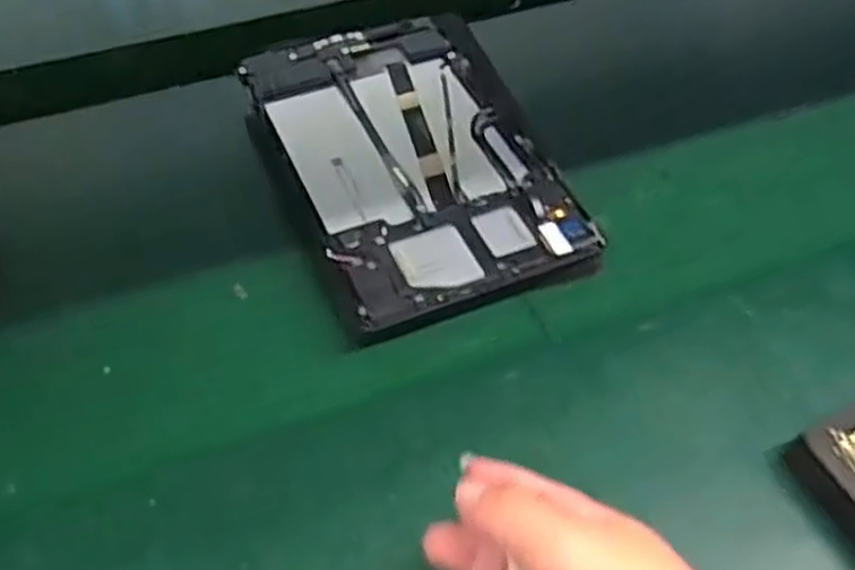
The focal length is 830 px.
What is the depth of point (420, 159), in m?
0.518
